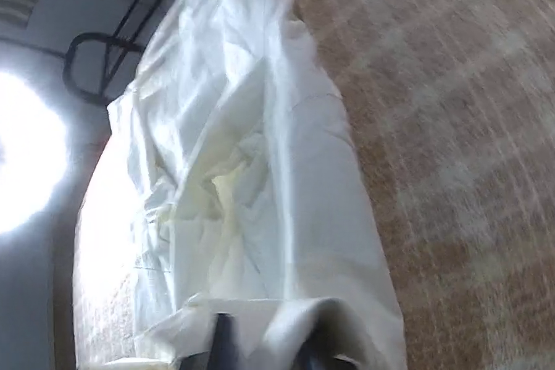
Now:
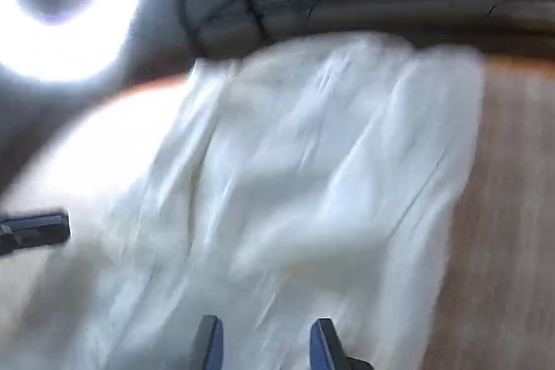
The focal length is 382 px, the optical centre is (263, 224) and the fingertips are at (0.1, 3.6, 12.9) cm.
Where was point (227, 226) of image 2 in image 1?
[187, 154]
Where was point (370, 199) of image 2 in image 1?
[251, 58]
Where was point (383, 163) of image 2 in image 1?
[240, 32]
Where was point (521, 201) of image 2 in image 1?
out of view
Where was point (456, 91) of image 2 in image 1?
out of view
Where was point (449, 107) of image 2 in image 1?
out of view
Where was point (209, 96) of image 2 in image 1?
[130, 109]
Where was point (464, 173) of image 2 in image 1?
out of view
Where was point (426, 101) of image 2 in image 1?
out of view
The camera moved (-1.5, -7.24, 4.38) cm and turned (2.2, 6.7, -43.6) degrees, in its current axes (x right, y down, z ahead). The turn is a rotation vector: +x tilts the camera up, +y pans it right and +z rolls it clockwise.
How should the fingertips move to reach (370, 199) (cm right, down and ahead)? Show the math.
In image 1: (251, 58)
Lens distortion: too large to triangulate
Estimated depth ≈ 19.1 cm
Right of the camera ≈ 5.5 cm
Down from the camera ≈ -1.3 cm
Offset = (right, down, depth) - fingertips = (5.5, -1.3, 19.1) - (0.1, 3.6, 12.9) = (5.4, -4.9, 6.2) cm
Between the fingers? no
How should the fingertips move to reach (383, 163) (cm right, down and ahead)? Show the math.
In image 1: (240, 32)
Lens distortion: too large to triangulate
Estimated depth ≈ 20.4 cm
Right of the camera ≈ 6.7 cm
Down from the camera ≈ -3.4 cm
Offset = (right, down, depth) - fingertips = (6.7, -3.4, 20.4) - (0.1, 3.6, 12.9) = (6.6, -7.0, 7.5) cm
Between the fingers? no
